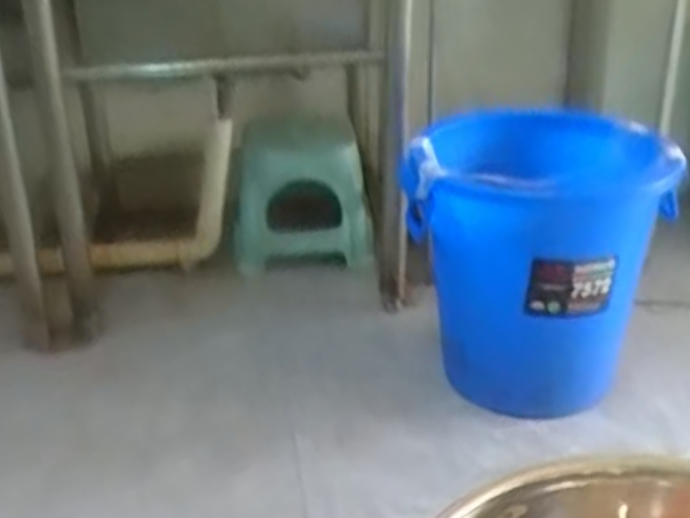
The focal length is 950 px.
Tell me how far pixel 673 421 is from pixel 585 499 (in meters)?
0.856

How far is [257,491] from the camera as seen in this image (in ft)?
4.627

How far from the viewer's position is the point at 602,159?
60.27 inches

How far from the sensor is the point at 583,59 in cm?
223.4

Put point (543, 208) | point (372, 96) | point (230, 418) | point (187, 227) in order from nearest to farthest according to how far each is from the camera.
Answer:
point (543, 208)
point (230, 418)
point (372, 96)
point (187, 227)

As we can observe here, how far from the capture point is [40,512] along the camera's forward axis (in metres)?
1.419

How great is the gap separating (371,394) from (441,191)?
0.383 m

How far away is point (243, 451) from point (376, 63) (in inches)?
26.12

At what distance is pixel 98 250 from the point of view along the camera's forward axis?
82.07 inches

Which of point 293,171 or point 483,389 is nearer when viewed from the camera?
point 483,389

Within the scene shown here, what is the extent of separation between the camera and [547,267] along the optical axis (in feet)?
4.464

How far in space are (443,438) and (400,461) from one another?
3.40 inches

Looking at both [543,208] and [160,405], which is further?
[160,405]

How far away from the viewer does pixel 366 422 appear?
5.035 ft

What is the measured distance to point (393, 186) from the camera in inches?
71.23

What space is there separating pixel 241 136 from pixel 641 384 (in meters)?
0.889

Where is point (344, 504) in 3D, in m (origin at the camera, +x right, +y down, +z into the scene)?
(-0.001, 0.360, 1.391)

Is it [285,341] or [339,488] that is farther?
[285,341]

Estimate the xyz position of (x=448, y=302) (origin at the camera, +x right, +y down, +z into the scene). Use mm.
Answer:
(164, 70, 1515)

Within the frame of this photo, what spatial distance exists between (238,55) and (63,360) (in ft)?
2.206

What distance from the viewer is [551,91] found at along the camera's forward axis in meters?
2.348

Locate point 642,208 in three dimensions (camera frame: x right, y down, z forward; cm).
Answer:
(42.6, -7.2, 135.8)

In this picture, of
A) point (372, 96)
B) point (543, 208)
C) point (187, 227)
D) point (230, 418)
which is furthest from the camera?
point (187, 227)
